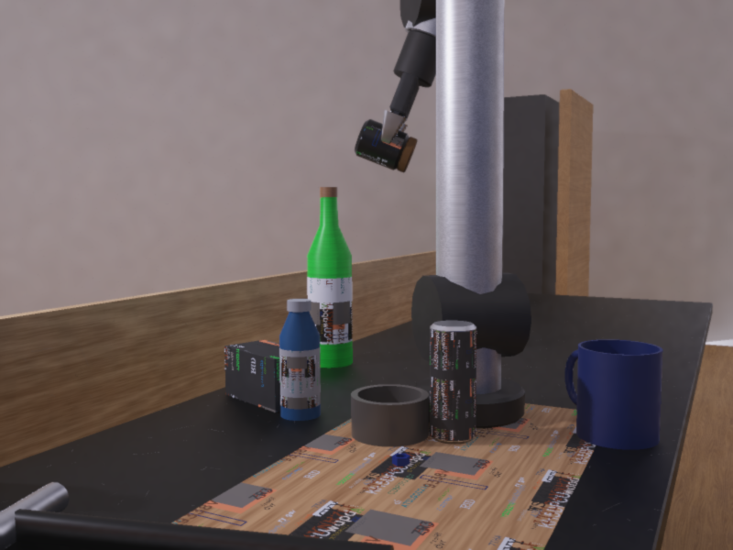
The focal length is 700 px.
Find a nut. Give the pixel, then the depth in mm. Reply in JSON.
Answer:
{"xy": [400, 459], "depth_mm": 726}

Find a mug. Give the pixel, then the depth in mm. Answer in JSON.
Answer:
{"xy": [617, 392], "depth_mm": 770}

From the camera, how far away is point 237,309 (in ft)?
4.45

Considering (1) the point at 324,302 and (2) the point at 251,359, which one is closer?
(2) the point at 251,359

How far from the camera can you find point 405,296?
205.2cm

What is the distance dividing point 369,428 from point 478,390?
0.16 m

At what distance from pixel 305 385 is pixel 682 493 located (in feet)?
6.06

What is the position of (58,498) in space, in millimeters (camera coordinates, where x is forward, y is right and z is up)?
(607, -266, -192)

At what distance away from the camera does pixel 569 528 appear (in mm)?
586

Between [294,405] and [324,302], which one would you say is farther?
[324,302]

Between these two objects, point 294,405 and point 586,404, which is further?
point 294,405

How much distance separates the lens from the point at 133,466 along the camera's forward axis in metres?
0.73

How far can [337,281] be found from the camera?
1166 millimetres

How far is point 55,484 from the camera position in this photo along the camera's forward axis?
0.62m

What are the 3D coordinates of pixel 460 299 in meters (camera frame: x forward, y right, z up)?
(0.850, 0.113, -0.029)

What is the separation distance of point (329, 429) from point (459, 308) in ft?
0.70

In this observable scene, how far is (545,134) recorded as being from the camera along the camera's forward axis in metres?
2.85

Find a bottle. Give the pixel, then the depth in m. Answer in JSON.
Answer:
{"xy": [300, 364], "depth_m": 0.879}

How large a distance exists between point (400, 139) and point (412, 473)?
633mm

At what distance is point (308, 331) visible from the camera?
0.88 m
